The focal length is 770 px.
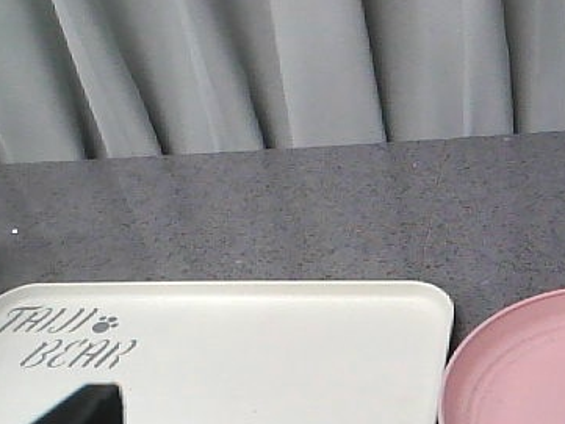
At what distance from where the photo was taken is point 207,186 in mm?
784

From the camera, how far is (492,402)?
44.7 cm

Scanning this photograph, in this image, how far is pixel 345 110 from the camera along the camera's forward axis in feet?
2.55

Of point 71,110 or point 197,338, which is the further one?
point 71,110

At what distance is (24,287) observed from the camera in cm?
66.5

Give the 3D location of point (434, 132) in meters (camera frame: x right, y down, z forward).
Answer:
(0.153, -0.080, 0.775)

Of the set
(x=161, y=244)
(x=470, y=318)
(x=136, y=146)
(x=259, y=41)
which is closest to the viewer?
(x=470, y=318)

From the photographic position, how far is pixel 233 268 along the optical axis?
646mm

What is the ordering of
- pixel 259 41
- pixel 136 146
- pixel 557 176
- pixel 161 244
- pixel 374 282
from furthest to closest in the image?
pixel 136 146
pixel 259 41
pixel 161 244
pixel 557 176
pixel 374 282

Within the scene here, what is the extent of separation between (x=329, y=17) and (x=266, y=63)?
0.09 metres

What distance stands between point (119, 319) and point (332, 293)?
0.17 metres

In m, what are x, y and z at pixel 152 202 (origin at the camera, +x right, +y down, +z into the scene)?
(-0.126, -0.009, 0.779)

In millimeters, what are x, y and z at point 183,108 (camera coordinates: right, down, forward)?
(-104, -109, 848)

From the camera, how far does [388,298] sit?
0.56 meters

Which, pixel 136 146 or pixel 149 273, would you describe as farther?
pixel 136 146

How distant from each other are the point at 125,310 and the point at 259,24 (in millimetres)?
315

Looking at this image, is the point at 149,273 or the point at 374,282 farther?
the point at 149,273

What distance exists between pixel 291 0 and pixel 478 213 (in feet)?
0.87

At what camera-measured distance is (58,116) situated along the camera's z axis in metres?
0.89

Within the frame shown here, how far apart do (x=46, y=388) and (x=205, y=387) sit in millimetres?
120

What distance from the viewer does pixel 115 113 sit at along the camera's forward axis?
0.85 m

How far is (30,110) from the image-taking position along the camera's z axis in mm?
885

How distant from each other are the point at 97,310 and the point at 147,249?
0.299 feet
